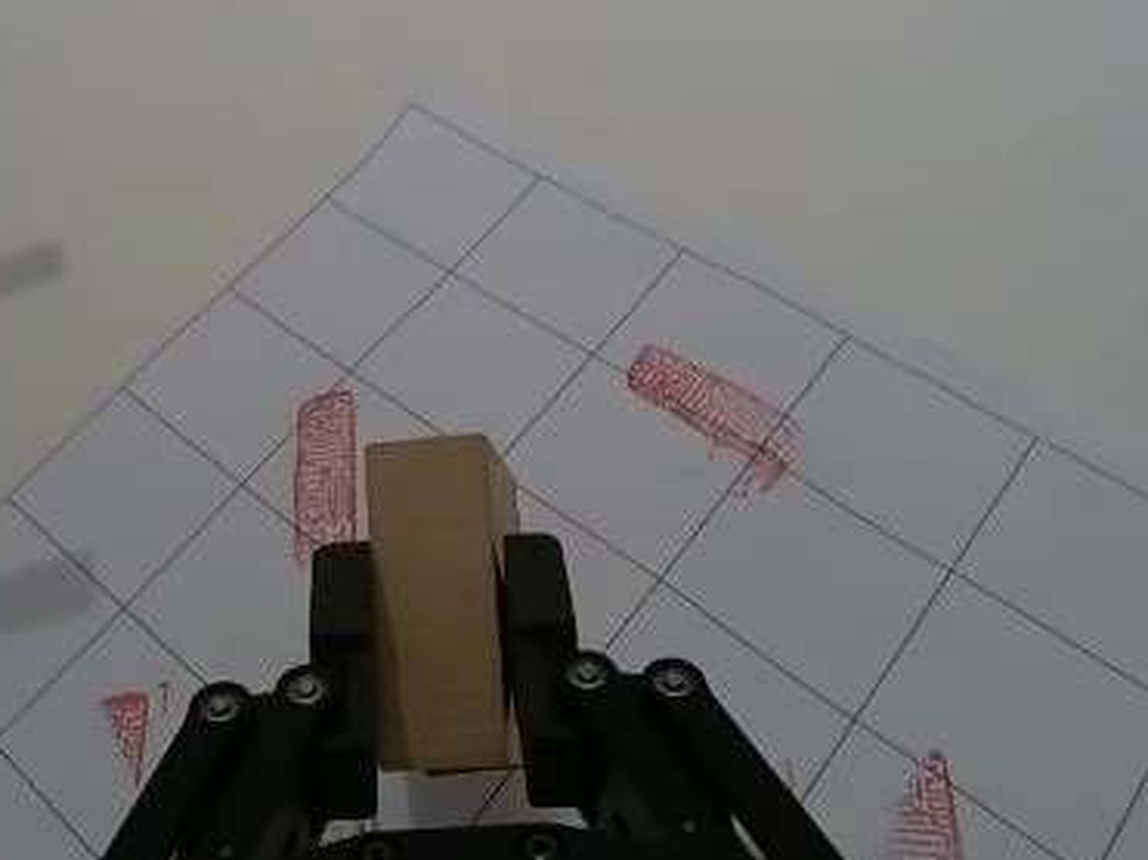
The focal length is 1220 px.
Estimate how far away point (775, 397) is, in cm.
23.6
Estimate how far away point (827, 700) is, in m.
0.203
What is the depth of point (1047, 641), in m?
0.202
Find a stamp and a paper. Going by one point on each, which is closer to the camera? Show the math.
Stamp: pixel (694, 394), depth ≈ 23.9 cm
Paper: pixel (960, 632), depth ≈ 20.6 cm
Compare the depths: 20.6 < 23.9
Answer: paper
